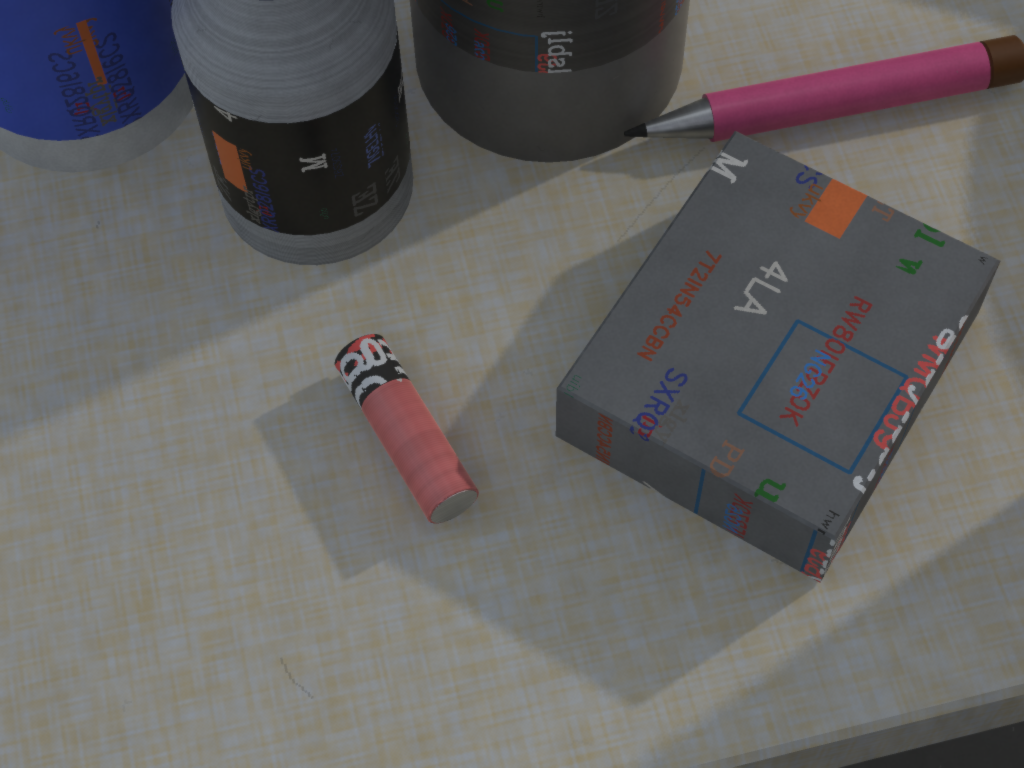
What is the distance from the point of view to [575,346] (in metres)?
0.473

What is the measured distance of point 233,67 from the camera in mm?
418

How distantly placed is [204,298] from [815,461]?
0.167 m

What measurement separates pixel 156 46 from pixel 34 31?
3.8 cm

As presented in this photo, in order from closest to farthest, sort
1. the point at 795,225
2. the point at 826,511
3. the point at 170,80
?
the point at 826,511 → the point at 795,225 → the point at 170,80

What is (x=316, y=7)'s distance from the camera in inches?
16.22

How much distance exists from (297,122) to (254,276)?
6.7cm

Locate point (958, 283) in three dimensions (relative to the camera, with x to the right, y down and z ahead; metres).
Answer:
(0.110, -0.025, 0.448)

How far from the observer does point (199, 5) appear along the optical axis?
418 mm

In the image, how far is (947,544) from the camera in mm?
446

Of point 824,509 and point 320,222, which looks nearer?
point 824,509

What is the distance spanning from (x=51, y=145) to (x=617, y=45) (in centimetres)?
15.4

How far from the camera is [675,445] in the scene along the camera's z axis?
42.9 centimetres

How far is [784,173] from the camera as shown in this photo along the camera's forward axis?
18.27 inches

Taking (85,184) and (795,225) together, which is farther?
(85,184)

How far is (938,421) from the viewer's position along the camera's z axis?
0.462 meters

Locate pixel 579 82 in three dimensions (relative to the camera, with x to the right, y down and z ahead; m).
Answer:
(0.017, -0.078, 0.469)
